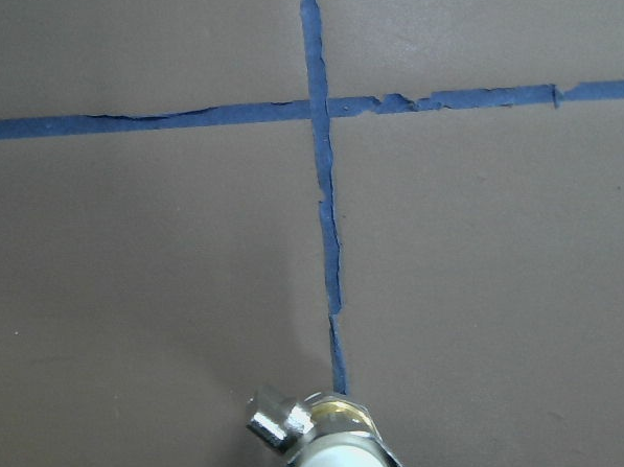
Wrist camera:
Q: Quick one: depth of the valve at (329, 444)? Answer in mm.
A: About 182 mm.
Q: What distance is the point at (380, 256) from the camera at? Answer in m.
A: About 0.247 m.
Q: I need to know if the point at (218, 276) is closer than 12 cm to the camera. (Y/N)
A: N.
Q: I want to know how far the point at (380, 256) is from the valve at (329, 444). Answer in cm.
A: About 9.8 cm.
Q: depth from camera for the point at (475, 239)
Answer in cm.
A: About 25.0 cm.
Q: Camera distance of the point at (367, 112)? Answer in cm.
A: About 25.1 cm.
